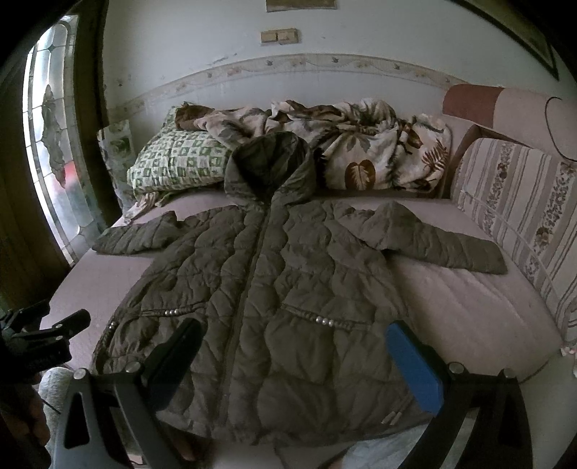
Find a leaf-print blanket. Give the pixel, then the depth in inches. x=368, y=152, 27.2 in
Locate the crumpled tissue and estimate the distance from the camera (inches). can't see any crumpled tissue
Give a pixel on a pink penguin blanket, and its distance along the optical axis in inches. pink penguin blanket not visible
Based on this photo, what's the distance between the green checked pillow at pixel x=177, y=162 and the spot at x=419, y=101? 42.4 in
What's the front-to-back distance from the spot at x=118, y=333 to the pale mattress at pixel x=469, y=310, relative to the camera? 2.0 in
Would the olive quilted hooded jacket at pixel x=274, y=289 be more than 7 in from the camera in this shot? yes
